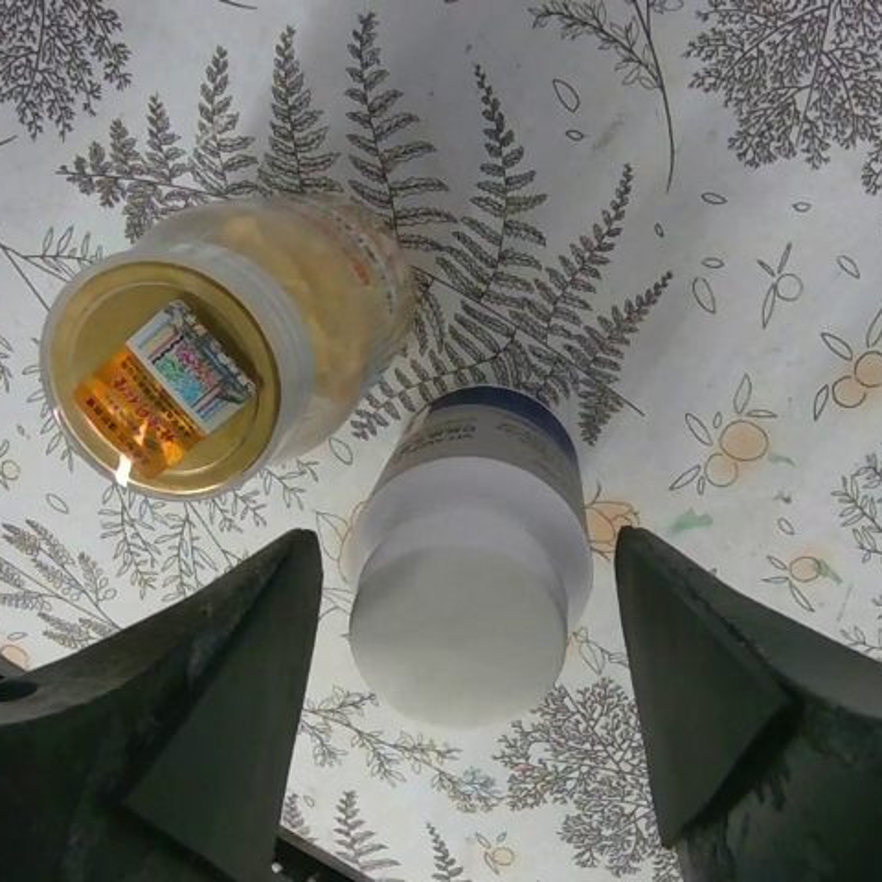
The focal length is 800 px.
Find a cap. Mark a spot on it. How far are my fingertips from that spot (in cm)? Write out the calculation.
Where the fingertips would meet: pixel (466, 548), depth ≈ 14.9 cm
Cap: pixel (454, 616), depth ≈ 13.7 cm
Ahead = object depth - fingertip depth = 13.7 - 14.9 = -1.2 cm
Right of the fingertips ≈ -0.2 cm
Down from the fingertips ≈ 1.0 cm
Distance = √(ahead² + right² + down²) = √((-1.2)² + (-0.2)² + 1.0²) = 1.6 cm
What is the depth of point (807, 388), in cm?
20.8
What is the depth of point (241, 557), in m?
0.238
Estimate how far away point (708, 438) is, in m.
0.214
